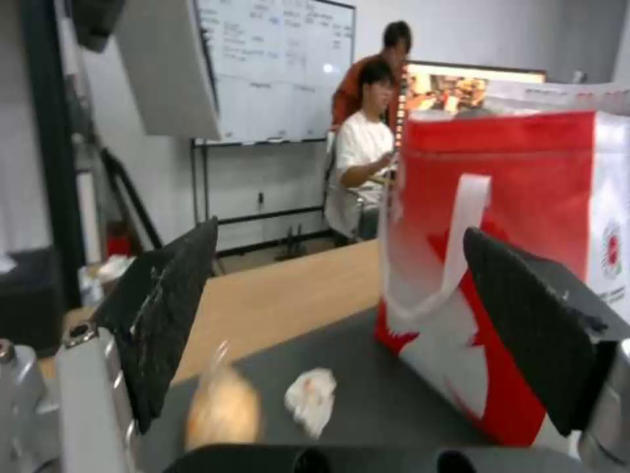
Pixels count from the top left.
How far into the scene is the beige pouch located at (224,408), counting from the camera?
1.1 ft
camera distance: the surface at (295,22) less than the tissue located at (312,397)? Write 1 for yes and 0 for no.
0
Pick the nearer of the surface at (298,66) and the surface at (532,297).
the surface at (532,297)
